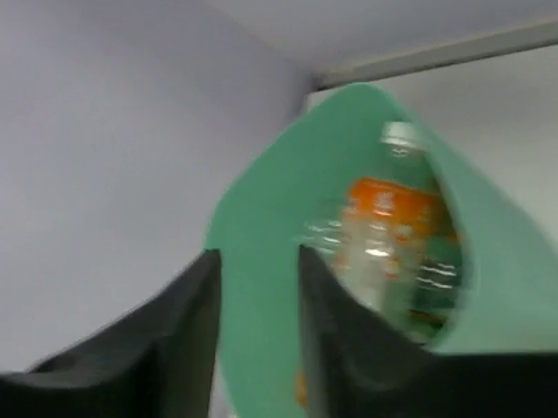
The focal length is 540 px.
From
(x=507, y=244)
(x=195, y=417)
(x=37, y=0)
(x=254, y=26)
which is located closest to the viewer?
(x=195, y=417)

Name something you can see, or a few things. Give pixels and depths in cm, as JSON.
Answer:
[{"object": "bin", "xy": [523, 270], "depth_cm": 35.7}]

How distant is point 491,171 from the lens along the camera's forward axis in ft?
1.872

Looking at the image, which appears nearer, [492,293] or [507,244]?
[492,293]

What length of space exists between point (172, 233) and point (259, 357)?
323mm

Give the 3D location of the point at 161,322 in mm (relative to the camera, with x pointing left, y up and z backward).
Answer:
(20, -20, -94)

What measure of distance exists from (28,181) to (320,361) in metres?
0.590

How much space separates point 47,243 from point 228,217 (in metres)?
0.265

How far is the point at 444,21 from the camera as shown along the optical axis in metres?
0.627

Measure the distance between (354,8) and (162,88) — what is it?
0.869ft

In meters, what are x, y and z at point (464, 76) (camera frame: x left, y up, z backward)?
(-0.220, 0.158, -0.639)

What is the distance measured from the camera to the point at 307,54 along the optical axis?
780 mm

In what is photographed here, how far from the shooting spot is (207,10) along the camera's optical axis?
75.1cm

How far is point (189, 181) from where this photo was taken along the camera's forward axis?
0.732m

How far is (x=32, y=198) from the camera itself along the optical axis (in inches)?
23.59

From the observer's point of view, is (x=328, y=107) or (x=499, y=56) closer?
(x=328, y=107)

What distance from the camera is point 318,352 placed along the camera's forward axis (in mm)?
86

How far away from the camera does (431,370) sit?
0.035 meters
